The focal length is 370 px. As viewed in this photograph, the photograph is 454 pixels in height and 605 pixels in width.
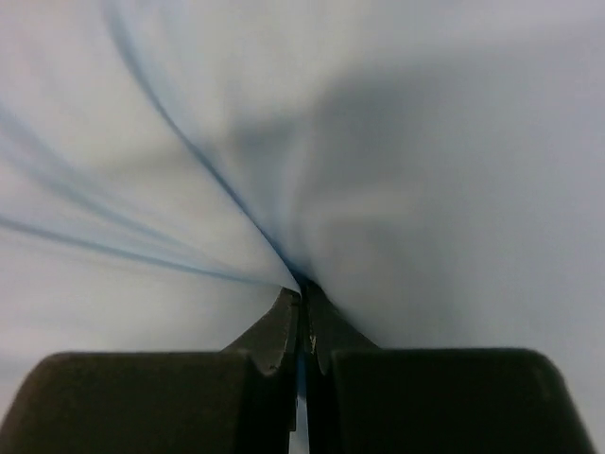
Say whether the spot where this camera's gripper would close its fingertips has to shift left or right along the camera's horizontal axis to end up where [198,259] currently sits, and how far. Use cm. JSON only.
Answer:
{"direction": "left", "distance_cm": 4.0}

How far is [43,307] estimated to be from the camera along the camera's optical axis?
0.158 metres

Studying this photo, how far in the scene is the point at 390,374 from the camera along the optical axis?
0.033 meters

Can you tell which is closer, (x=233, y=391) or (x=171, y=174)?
(x=233, y=391)

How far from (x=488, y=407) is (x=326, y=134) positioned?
0.353 ft

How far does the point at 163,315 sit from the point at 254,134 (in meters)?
0.083

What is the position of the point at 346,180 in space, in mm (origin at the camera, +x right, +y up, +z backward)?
(14, 17, -130)

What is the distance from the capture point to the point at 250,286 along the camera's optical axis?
0.498 feet

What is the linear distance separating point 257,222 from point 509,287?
9.2 centimetres

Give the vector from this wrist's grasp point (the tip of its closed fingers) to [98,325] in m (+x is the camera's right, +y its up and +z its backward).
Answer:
(-0.087, -0.018, -0.008)

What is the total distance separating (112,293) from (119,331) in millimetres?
16

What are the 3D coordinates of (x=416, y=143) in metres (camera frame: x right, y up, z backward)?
(0.037, 0.029, -0.124)

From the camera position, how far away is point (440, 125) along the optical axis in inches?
4.83

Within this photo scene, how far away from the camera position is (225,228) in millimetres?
143

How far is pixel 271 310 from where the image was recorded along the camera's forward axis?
0.352 ft

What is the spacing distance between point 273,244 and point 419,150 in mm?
64

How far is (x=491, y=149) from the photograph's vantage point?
0.121m

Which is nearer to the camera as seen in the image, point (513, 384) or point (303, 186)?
point (513, 384)

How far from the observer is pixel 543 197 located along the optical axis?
0.119m

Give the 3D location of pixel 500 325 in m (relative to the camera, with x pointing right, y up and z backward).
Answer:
(0.066, -0.033, -0.125)

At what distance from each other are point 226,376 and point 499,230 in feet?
0.379

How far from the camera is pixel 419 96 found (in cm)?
12.3

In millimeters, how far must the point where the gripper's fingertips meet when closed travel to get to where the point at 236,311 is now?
29
